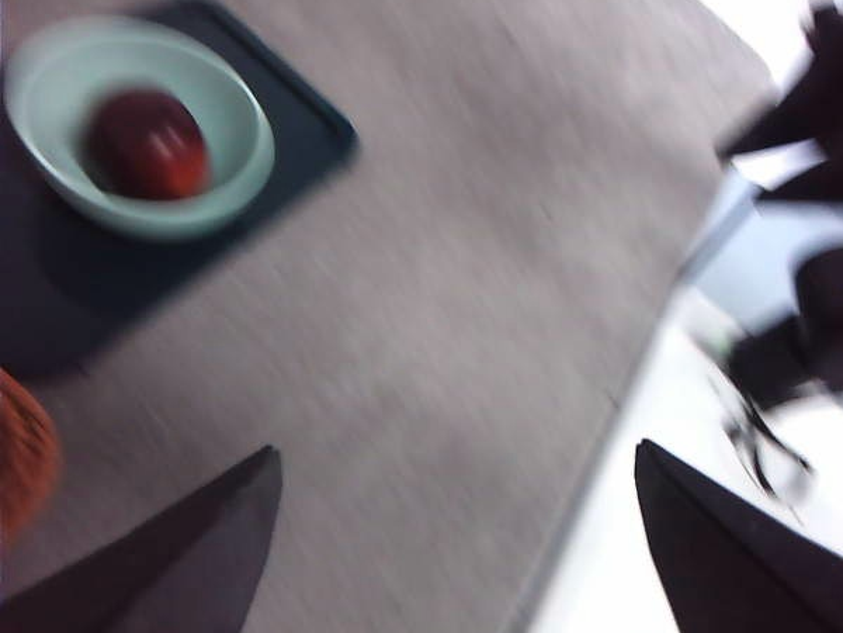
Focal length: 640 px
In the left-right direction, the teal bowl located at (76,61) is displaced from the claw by 21.0 cm to the left.
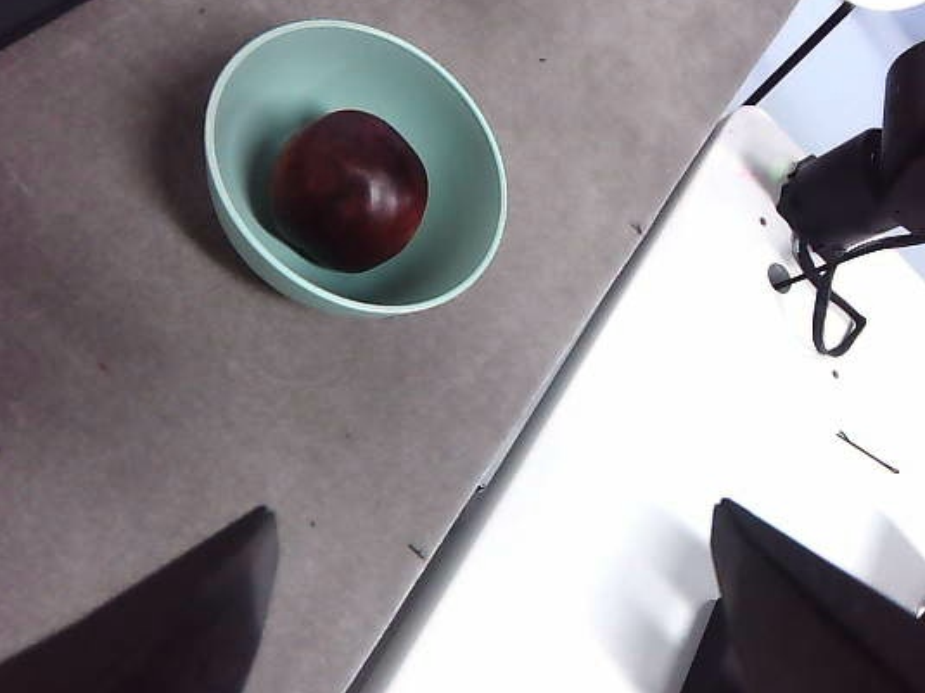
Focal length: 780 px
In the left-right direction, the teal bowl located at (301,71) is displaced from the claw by 8.1 cm to the left.
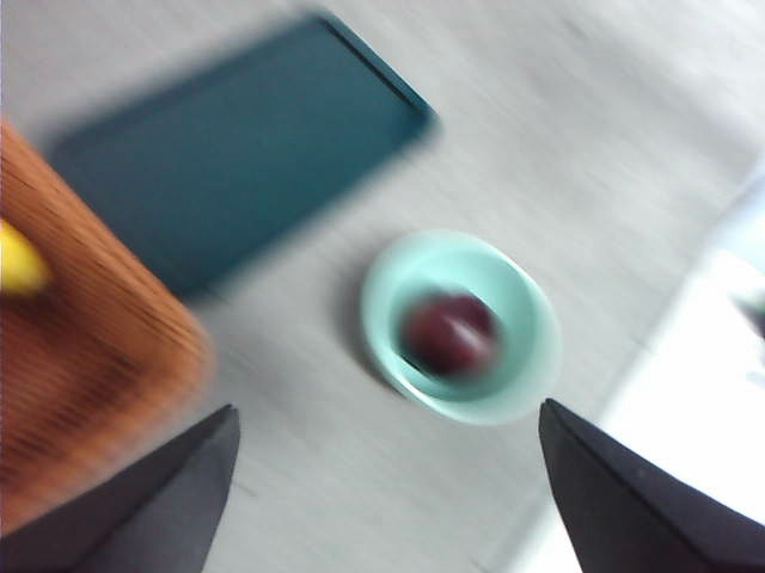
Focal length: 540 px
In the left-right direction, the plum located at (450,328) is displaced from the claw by 3.5 cm to the right.
